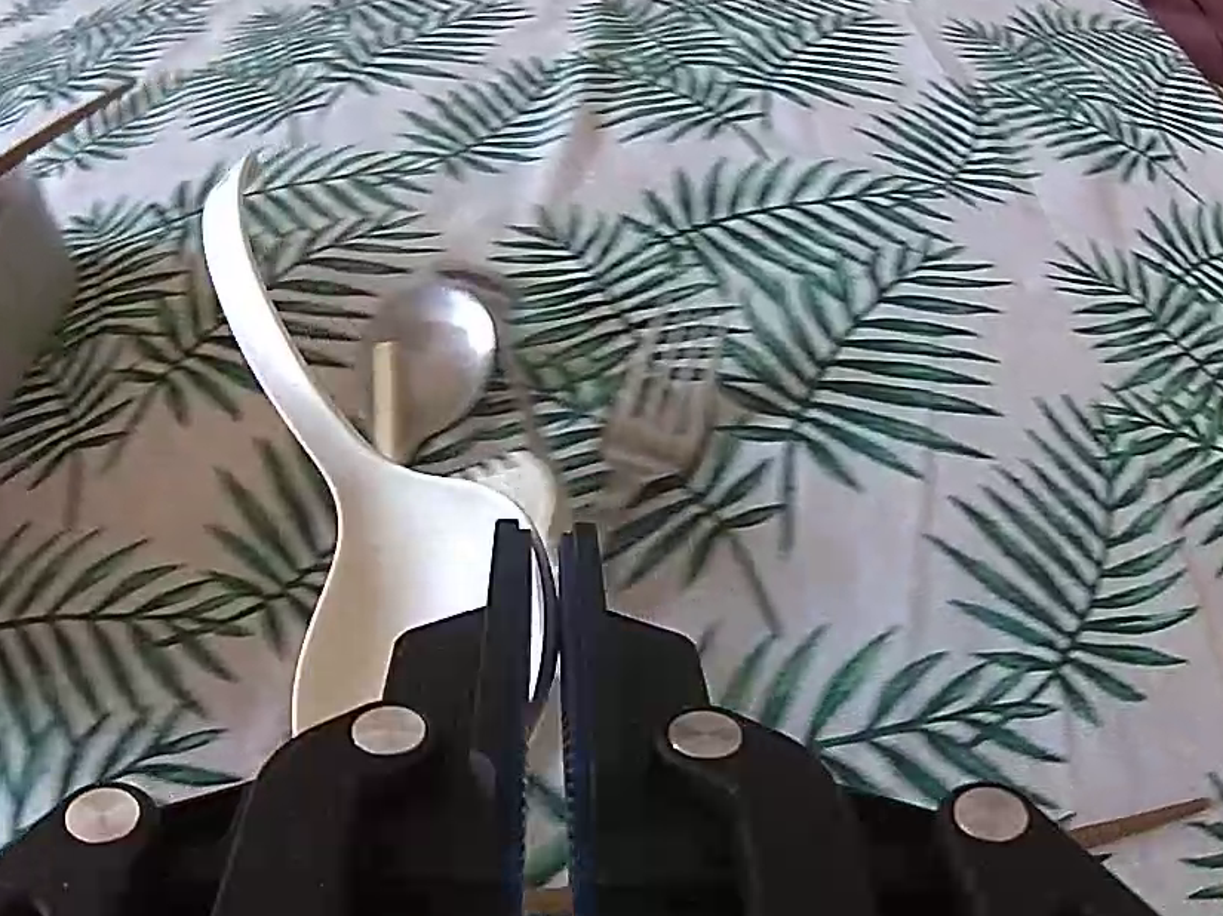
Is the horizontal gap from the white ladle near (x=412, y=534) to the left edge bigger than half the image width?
no
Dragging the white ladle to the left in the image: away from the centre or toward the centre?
away from the centre
